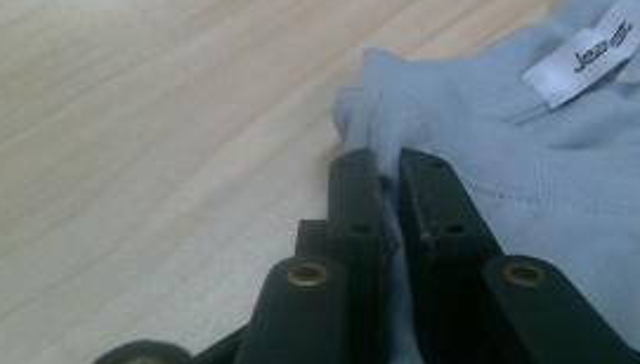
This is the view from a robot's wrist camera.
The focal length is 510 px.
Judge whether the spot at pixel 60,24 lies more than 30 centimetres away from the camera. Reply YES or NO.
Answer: NO
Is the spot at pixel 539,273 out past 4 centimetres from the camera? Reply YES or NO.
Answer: YES
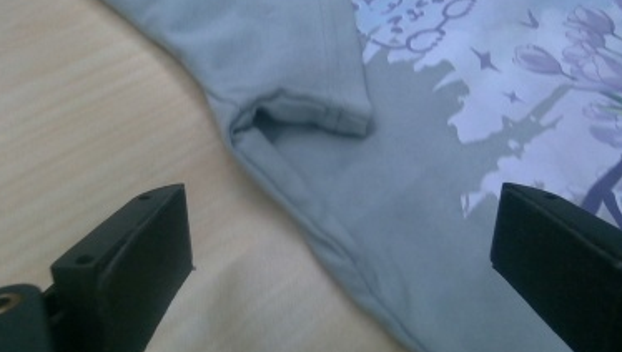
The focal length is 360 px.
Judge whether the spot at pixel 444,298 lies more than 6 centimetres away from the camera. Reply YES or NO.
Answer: YES
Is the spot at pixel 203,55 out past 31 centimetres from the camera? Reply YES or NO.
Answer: NO
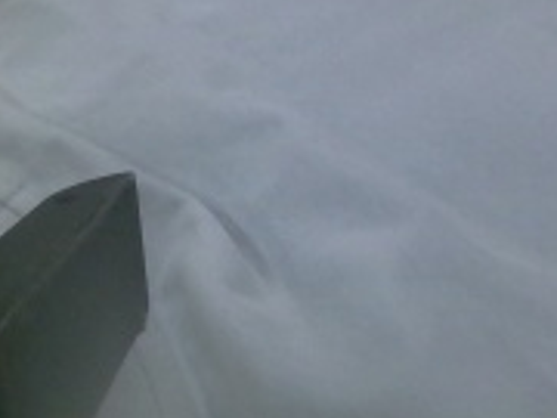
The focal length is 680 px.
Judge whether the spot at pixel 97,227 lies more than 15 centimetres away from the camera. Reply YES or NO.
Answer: NO
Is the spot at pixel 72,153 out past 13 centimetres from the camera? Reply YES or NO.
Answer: YES
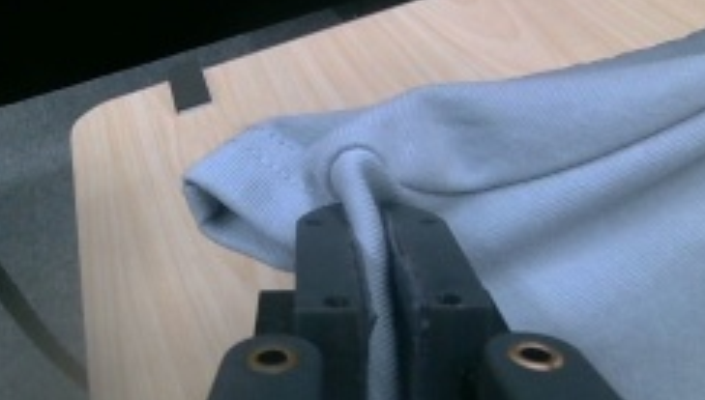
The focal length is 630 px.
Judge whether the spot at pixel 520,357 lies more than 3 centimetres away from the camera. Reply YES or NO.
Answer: YES
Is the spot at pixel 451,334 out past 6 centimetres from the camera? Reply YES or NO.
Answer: YES
